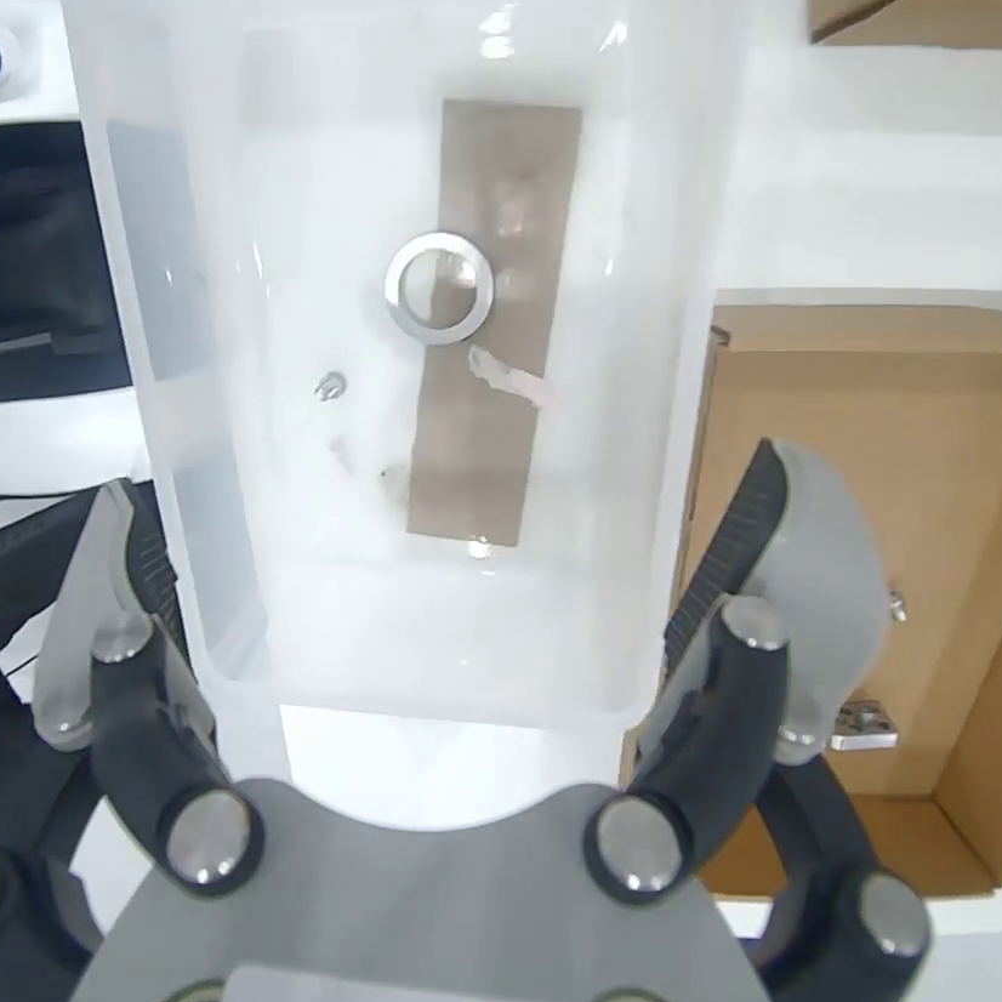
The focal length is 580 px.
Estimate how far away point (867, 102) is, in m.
0.23
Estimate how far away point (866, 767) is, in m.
0.35
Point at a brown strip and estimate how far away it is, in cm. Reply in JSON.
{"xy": [508, 159], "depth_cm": 25.3}
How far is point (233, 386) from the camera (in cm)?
30.3
